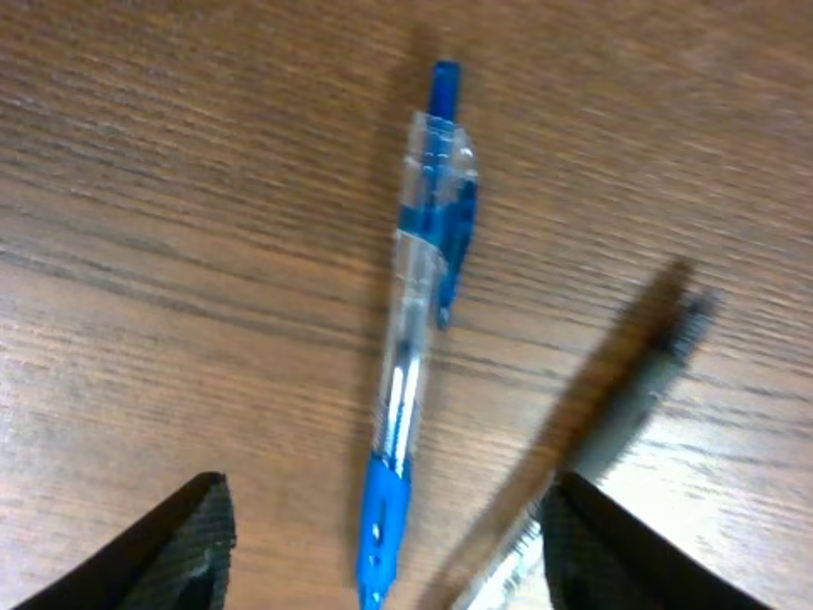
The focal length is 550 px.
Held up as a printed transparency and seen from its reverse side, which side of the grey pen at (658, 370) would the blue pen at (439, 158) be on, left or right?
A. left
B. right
B
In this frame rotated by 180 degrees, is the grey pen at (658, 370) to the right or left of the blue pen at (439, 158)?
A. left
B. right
A
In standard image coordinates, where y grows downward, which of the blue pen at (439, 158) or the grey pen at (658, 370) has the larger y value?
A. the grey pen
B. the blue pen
A
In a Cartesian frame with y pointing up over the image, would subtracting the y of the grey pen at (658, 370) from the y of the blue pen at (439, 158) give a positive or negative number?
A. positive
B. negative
A
